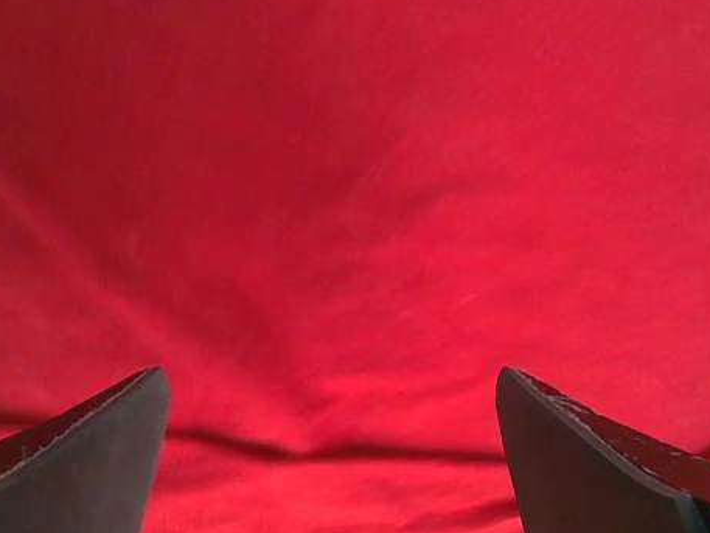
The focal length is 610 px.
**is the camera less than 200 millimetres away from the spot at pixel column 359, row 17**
yes

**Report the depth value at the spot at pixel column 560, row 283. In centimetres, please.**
The camera is 21.1 centimetres from the spot at pixel column 560, row 283.

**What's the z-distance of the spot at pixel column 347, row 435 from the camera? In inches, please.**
Its depth is about 8.7 inches.

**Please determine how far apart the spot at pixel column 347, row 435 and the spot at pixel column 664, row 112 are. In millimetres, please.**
My estimate is 151 millimetres.

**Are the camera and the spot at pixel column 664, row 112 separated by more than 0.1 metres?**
yes

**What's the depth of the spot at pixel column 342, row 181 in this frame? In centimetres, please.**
Close to 17.8 centimetres.

